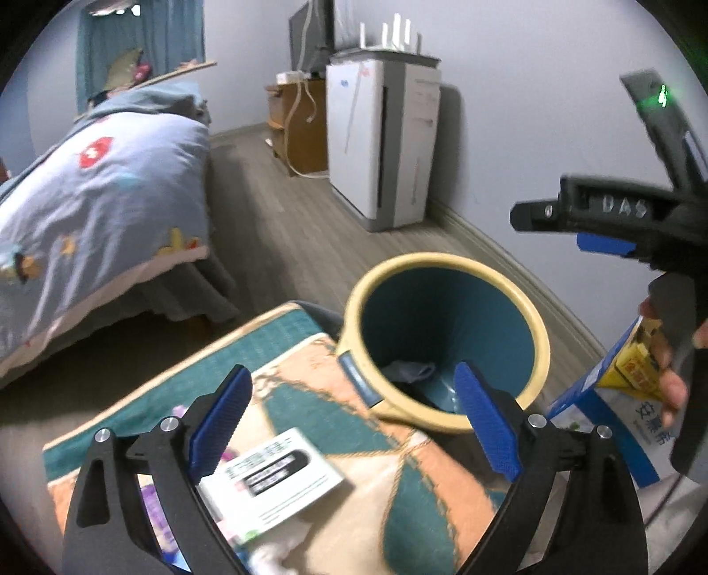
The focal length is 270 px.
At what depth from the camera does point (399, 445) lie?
0.748ft

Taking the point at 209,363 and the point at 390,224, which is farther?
the point at 390,224

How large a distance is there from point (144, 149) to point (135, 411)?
36.2cm

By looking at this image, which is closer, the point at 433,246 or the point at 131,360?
the point at 131,360

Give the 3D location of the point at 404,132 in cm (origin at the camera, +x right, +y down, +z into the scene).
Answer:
(14.8, -46.8, 69.1)

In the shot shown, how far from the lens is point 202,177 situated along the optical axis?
356 millimetres

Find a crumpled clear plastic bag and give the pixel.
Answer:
(409, 370)

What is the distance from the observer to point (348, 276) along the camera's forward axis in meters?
0.75

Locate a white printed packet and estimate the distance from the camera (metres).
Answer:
(277,480), 0.177 metres

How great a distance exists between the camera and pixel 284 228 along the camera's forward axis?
0.93 m

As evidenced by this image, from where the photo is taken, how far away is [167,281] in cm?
41.5

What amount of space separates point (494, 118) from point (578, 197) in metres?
0.72

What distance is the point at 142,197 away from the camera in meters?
0.28

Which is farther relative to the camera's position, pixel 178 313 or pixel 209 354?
pixel 178 313

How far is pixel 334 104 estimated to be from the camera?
793 mm

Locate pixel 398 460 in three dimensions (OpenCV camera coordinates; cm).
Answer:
(4.2, 15.8, 21.8)

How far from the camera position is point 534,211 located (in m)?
0.12

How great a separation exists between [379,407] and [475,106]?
32.06 inches

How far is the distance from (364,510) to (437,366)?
0.38 meters
